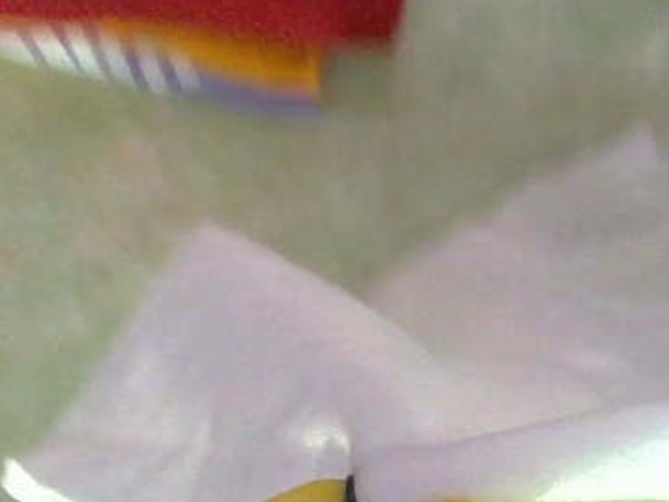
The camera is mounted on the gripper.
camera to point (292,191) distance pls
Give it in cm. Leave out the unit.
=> 37.8
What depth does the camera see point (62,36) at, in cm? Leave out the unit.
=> 36.7
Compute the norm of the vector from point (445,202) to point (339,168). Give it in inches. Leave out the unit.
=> 2.3
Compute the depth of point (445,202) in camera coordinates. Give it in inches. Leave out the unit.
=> 14.8
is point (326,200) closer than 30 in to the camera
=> Yep.
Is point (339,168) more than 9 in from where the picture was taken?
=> Yep.
